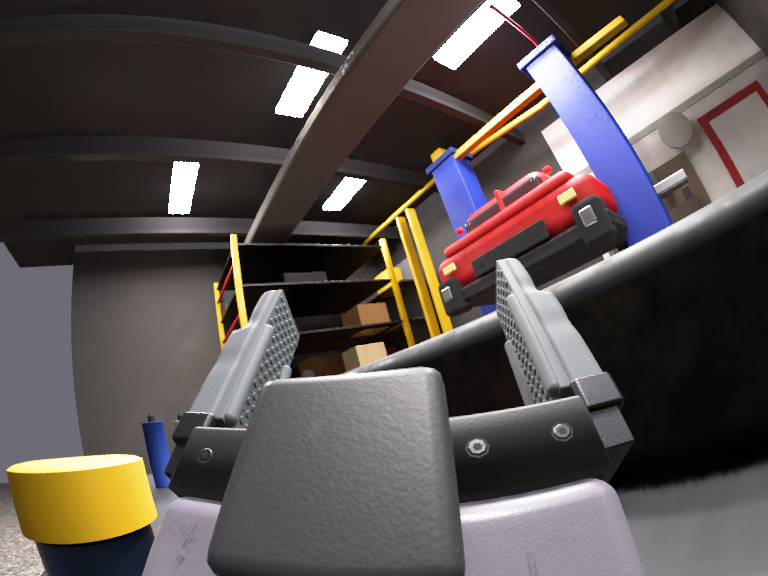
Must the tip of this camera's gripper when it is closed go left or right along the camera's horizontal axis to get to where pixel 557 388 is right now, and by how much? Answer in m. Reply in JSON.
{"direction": "right", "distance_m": 0.043}

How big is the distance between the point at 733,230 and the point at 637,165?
9.782 ft

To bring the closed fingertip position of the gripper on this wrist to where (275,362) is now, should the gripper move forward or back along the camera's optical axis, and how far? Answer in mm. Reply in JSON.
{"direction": "back", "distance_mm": 21}

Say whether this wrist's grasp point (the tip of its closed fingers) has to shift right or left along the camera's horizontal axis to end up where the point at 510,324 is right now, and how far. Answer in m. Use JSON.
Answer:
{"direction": "right", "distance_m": 0.046}

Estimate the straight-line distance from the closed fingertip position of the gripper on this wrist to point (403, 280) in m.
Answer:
5.95

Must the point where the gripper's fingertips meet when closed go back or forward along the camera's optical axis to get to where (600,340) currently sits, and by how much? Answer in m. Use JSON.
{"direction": "forward", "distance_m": 0.128}

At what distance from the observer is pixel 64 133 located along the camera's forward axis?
103.91 inches

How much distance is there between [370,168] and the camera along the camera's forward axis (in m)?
5.09

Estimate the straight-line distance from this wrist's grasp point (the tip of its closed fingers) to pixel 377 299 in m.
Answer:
6.67

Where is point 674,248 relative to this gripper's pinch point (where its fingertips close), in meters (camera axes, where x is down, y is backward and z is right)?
(-0.039, -0.069, 0.243)

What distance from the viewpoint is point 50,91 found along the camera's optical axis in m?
2.07

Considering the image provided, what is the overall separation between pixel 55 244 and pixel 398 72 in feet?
20.36

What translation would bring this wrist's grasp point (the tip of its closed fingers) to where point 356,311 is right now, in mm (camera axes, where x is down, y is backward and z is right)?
(356, -5257, -426)

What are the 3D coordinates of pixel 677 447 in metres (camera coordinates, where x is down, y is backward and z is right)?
(0.143, -0.217, 0.263)

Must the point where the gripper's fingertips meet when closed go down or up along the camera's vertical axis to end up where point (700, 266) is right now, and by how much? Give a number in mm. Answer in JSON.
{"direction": "up", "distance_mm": 23}

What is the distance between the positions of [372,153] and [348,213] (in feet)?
5.83

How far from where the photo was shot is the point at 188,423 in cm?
8.9

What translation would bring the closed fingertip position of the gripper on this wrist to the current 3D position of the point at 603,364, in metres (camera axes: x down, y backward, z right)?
(0.066, -0.125, 0.203)

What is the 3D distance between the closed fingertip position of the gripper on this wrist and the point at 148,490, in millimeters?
252

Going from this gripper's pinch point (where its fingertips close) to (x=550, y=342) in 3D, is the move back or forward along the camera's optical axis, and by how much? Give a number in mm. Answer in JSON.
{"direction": "back", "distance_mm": 61}
